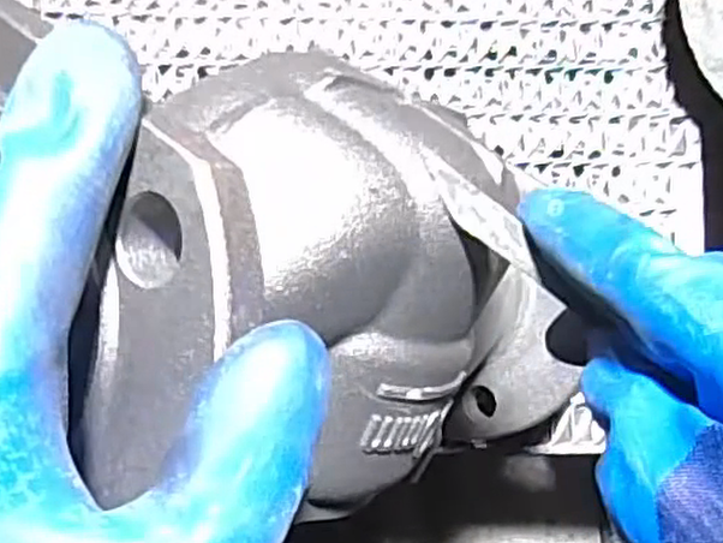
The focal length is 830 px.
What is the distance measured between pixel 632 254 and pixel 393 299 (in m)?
0.08

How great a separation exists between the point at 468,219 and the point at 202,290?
11.0 centimetres

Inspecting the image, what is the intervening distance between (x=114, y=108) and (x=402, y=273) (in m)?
0.11

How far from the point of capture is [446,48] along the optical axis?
1.677 feet

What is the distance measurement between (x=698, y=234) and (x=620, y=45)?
12.2cm

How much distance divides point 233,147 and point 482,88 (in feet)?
0.95

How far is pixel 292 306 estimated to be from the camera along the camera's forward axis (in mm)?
241

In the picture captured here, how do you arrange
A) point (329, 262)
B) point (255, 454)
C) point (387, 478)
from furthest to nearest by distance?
point (387, 478), point (329, 262), point (255, 454)

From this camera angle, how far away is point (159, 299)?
0.18 meters

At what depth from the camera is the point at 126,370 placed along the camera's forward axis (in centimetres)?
19.0

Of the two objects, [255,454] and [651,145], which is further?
[651,145]

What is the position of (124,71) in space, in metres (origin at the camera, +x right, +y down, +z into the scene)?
(-0.049, -0.041, 0.182)

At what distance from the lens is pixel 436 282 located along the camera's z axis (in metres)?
0.27

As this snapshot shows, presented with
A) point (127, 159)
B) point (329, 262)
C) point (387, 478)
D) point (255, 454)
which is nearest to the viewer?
point (255, 454)

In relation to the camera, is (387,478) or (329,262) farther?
(387,478)

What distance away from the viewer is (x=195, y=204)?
0.18 meters

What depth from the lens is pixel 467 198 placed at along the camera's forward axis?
26.0 centimetres

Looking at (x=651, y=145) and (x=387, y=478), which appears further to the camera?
(x=651, y=145)

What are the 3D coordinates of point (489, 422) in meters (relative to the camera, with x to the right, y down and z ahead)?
(0.066, 0.079, 0.423)

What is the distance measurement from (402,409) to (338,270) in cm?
6.7

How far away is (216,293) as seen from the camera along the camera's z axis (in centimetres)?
17.4

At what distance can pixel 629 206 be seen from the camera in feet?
1.64

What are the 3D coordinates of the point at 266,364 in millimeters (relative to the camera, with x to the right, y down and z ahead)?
(-19, 19, 166)
